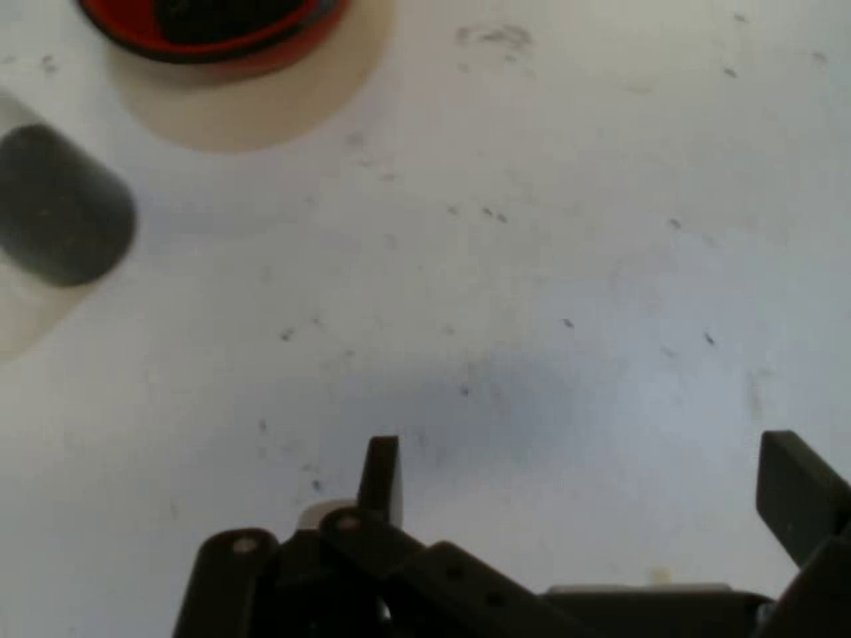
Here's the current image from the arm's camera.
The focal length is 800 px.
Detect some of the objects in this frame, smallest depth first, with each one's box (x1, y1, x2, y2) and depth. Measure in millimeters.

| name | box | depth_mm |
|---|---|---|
| black granular material | [0, 124, 136, 286] | 354 |
| red bowl | [77, 0, 351, 70] | 384 |

